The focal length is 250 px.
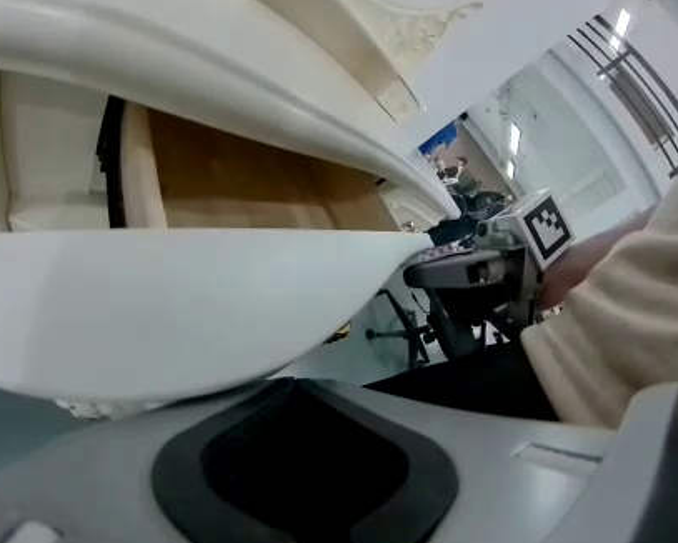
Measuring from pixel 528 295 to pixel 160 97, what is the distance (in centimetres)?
35.3

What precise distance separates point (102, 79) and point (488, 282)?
0.336 m

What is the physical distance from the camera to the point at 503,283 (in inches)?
10.59

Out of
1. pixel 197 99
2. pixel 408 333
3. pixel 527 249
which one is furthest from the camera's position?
pixel 408 333

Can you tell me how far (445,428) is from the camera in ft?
0.214

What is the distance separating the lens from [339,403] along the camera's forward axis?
0.283 ft

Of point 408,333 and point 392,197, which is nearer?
point 392,197

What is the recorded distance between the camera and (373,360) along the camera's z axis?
1439mm

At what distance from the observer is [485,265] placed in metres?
0.261

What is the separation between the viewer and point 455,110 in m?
0.987

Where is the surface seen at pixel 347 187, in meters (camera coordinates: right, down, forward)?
(0.014, -0.127, 0.368)

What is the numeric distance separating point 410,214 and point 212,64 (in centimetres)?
46.9

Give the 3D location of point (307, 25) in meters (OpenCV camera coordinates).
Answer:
(-0.038, -0.427, 0.323)

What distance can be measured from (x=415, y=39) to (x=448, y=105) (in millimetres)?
485

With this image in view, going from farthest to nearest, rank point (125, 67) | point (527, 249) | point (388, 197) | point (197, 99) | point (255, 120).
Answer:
1. point (388, 197)
2. point (527, 249)
3. point (255, 120)
4. point (197, 99)
5. point (125, 67)

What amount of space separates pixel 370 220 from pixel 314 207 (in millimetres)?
85

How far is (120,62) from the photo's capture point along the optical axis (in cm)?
4.9

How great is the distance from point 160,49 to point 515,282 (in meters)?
0.346

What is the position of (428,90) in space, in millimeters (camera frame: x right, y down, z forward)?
(334, -619, 748)

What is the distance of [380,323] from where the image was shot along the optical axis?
5.398 ft

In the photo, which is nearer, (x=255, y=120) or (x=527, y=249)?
(x=255, y=120)

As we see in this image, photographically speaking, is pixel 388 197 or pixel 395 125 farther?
pixel 395 125

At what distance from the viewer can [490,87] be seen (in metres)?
0.904
